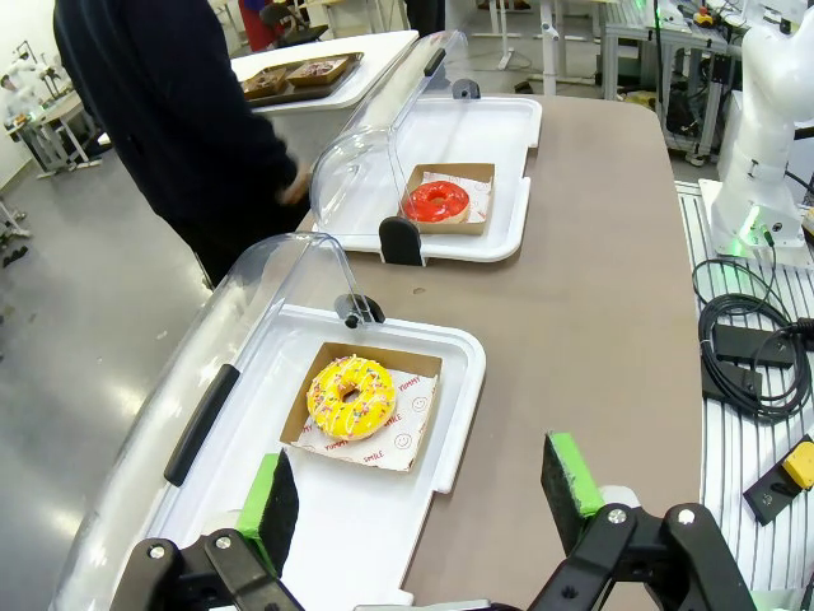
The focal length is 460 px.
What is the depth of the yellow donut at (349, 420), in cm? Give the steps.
Actual size ≈ 8.9 cm
Edges: (322, 428), (382, 368)
Size in pixels = √((382 − 322)² + (428 − 368)²) = 85 px
Depth = focal length × actual size ÷ size in pixels = 460 × 8.9 ÷ 85 = 48.2 cm
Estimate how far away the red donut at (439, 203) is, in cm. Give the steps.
Actual size ≈ 8.6 cm
Edges: (408, 201), (468, 201)
Size in pixels = 468 − 408 = 60 px
Depth = focal length × actual size ÷ size in pixels = 460 × 8.6 ÷ 60 = 65.9 cm
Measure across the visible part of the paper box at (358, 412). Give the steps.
Actual size ≈ 12.6 cm
Edges: (349, 461), (371, 348)
Size in pixels = √((371 − 349)² + (461 − 348)²) = 115 px
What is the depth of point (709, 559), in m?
0.071
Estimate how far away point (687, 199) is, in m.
0.822
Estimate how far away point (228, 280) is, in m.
0.408
